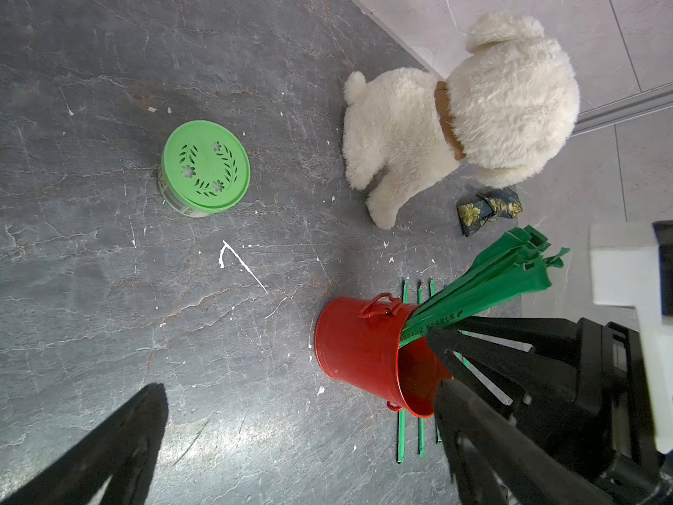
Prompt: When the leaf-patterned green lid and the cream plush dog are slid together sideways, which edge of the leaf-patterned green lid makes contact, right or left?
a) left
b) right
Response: b)

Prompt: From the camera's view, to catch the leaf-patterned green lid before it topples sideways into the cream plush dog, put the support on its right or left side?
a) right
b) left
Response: a)

